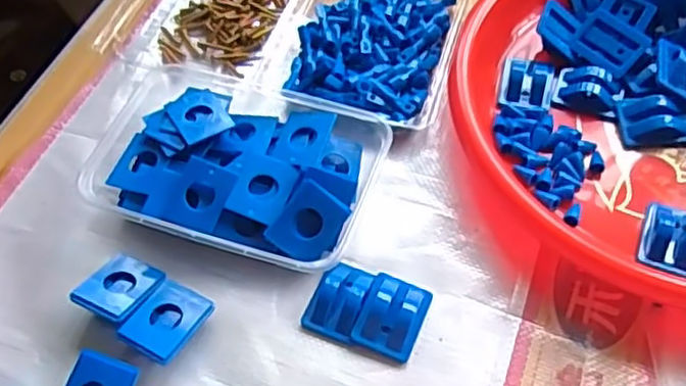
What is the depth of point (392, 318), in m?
0.378
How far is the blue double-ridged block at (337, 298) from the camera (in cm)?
39.0
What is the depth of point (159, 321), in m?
0.377
